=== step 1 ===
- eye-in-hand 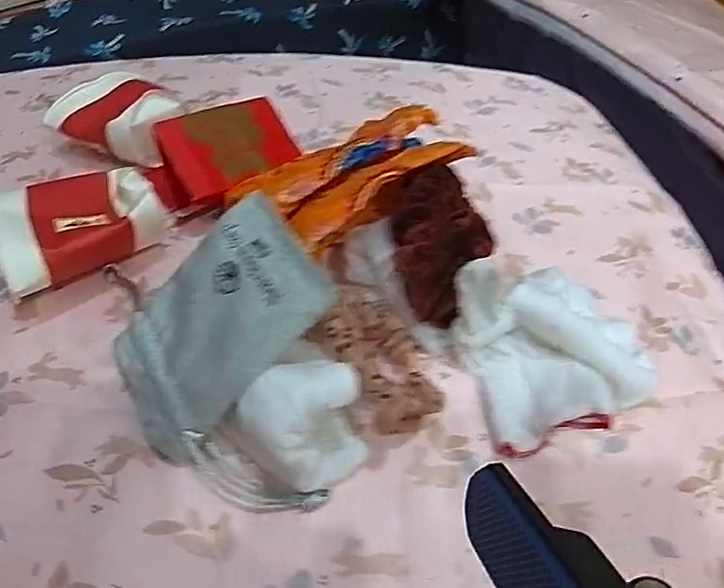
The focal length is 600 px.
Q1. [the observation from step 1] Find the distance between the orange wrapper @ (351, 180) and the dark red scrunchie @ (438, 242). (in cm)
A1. 5.0cm

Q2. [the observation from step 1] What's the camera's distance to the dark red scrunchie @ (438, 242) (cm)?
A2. 27.6cm

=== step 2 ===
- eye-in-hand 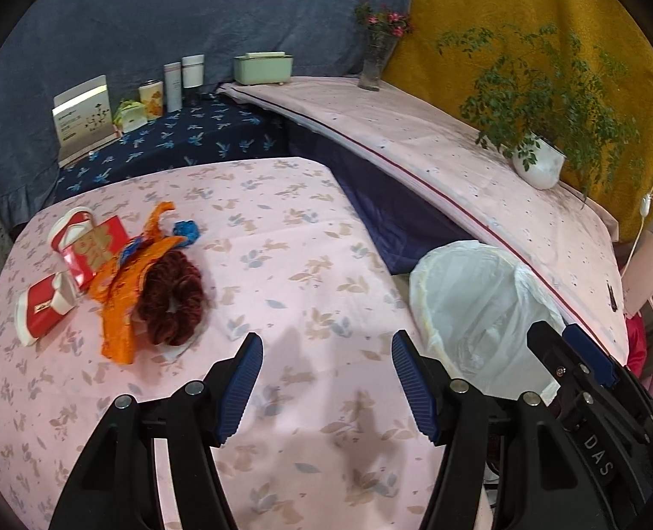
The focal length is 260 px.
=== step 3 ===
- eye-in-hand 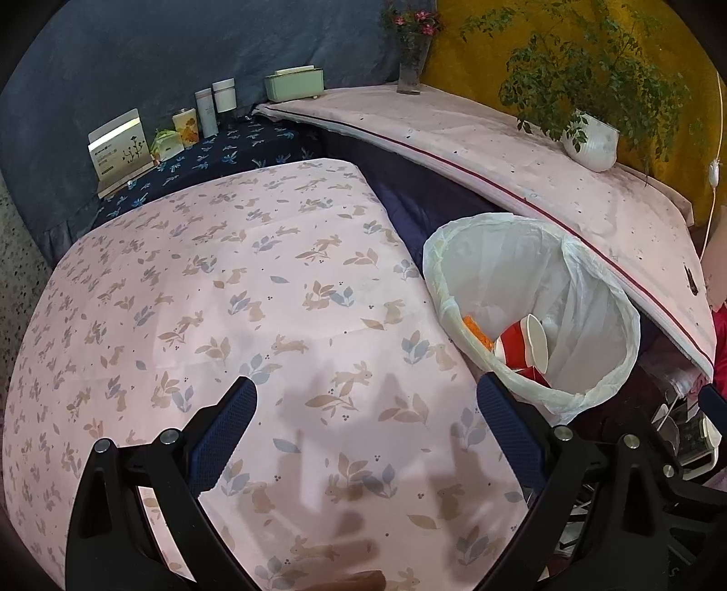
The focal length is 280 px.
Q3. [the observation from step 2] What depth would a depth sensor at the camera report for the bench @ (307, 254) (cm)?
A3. 30.3cm

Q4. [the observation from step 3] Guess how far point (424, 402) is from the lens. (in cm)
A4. 18.5cm

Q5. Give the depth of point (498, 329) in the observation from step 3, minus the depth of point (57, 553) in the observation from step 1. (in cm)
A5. 24.1cm

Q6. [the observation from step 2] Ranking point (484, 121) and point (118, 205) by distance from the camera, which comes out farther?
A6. point (484, 121)

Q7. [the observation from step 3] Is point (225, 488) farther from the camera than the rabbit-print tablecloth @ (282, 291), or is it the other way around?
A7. the rabbit-print tablecloth @ (282, 291)

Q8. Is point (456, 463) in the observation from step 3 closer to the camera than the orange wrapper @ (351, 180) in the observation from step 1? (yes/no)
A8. yes

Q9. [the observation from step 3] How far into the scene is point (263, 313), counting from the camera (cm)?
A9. 23.8cm

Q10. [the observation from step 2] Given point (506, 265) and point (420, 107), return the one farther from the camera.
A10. point (420, 107)

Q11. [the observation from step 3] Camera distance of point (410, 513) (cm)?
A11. 13.5cm

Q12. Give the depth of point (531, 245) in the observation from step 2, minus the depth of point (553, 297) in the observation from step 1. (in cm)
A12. 7.0cm

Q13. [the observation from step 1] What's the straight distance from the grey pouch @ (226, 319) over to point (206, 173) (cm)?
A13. 12.9cm

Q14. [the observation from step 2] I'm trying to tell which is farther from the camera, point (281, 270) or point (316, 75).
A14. point (316, 75)

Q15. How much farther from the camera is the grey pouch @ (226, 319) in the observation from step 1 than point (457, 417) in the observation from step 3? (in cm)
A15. 4.2cm

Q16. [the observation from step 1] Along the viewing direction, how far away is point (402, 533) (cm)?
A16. 22.2cm

